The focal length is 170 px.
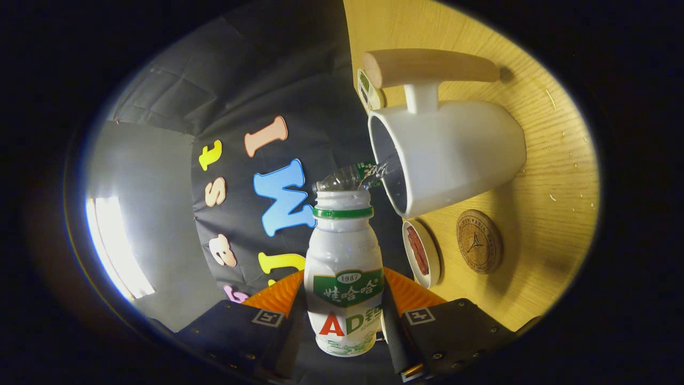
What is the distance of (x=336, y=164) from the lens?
0.776m

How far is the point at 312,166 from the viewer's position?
2.593 ft

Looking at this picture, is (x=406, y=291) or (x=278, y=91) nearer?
(x=406, y=291)

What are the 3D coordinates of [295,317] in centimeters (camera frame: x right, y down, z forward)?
(-3.1, 8.1, 7.8)

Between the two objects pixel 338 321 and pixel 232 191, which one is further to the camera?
pixel 232 191

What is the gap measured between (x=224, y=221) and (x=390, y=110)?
3.587ft

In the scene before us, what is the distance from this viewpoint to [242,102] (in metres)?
0.751

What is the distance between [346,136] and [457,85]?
0.681m

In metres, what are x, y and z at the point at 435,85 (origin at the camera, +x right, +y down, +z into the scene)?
(0.050, -0.074, 0.069)

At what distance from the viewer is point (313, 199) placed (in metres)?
0.786

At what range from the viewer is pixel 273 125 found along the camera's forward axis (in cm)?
81.4

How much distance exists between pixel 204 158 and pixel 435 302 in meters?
1.372

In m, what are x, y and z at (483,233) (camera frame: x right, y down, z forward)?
(0.168, 0.048, 0.164)

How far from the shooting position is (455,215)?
0.835 feet

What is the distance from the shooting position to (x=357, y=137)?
2.512 ft

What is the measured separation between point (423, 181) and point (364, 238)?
0.053m

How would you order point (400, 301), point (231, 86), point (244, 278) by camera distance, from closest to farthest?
1. point (400, 301)
2. point (231, 86)
3. point (244, 278)

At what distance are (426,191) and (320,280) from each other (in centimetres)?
8.7

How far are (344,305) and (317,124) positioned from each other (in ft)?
2.852

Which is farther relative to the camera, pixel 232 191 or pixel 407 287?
pixel 232 191

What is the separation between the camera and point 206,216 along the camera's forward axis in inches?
34.55

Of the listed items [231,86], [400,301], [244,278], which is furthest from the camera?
[244,278]

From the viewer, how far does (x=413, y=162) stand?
0.085 metres
